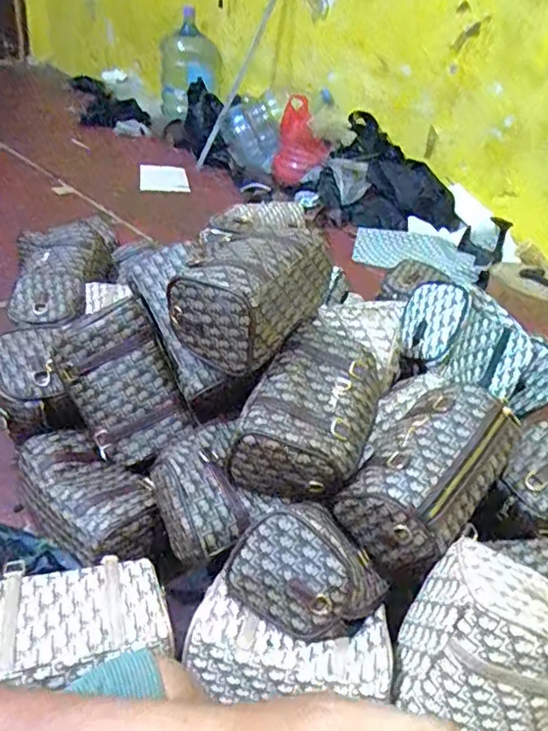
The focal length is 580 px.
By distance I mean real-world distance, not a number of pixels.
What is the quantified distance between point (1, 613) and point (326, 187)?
6.592ft

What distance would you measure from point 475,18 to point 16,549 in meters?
2.208

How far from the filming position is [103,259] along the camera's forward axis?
4.377 ft

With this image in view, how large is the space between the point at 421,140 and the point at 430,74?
24.2 cm

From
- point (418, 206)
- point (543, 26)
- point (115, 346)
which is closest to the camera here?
point (115, 346)

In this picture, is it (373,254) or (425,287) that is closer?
(425,287)

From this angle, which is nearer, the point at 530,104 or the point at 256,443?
the point at 256,443

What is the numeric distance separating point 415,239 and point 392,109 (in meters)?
0.630

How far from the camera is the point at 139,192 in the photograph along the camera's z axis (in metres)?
2.433

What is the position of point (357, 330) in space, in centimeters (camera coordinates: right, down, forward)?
(12.5, -5.2, 87.0)

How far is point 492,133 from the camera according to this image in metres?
2.152

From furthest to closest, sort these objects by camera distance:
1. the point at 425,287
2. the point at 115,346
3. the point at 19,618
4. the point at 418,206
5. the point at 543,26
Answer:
1. the point at 418,206
2. the point at 543,26
3. the point at 425,287
4. the point at 115,346
5. the point at 19,618

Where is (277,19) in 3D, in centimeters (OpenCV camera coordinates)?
(1.7, -150.4, 253.3)

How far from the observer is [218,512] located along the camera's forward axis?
70.1 centimetres

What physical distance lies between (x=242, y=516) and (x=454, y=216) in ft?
6.337

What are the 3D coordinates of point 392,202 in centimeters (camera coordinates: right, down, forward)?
(46.4, -63.9, 227.6)

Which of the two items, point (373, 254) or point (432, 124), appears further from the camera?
point (432, 124)

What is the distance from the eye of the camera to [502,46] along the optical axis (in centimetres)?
202.8

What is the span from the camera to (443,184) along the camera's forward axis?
2344mm

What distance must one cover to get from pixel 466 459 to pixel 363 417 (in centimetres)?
13.4

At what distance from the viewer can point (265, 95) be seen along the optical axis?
2686 millimetres

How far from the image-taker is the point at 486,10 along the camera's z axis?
2001 millimetres

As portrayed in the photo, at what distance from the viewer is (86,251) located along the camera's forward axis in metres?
1.317
